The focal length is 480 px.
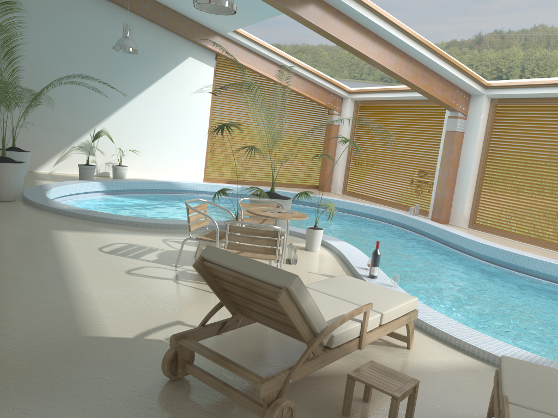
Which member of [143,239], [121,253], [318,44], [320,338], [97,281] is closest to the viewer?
[320,338]

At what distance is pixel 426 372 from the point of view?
11.5 feet

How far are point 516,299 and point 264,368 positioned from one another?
15.8 ft

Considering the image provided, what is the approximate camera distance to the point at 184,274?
5.13 meters

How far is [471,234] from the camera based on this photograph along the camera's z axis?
1037 cm

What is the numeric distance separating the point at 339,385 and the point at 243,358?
684 mm

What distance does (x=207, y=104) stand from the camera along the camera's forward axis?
13672 millimetres

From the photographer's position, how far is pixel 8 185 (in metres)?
7.71

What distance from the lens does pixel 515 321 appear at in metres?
5.71

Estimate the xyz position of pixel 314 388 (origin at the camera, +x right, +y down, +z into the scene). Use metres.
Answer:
(0.22, 1.15, 3.07)

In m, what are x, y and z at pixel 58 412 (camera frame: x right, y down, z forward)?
(-1.15, 1.06, 2.51)

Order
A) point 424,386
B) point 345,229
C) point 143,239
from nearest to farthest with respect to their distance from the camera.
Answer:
point 424,386 → point 143,239 → point 345,229

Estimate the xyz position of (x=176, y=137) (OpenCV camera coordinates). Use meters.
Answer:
(-2.85, -1.97, 13.42)

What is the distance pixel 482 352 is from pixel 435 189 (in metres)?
8.59

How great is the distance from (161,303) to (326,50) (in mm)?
17965

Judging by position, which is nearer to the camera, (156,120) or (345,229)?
(345,229)

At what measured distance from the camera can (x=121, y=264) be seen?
5.20m

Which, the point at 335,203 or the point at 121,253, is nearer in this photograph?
the point at 121,253

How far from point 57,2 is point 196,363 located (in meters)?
11.2

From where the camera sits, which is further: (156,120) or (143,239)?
(156,120)

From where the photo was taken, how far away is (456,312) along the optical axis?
228 inches

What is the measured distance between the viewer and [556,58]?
1636cm

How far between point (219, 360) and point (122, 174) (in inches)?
412
